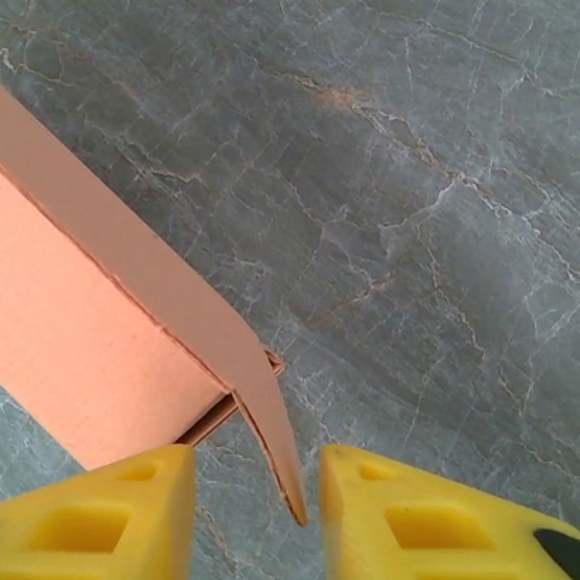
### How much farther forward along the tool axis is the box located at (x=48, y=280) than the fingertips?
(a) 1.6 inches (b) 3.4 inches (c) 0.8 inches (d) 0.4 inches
(c) 0.8 inches

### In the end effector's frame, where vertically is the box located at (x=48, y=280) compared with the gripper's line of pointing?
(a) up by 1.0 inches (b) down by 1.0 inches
(a) up by 1.0 inches

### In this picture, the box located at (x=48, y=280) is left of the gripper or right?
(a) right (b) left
(b) left

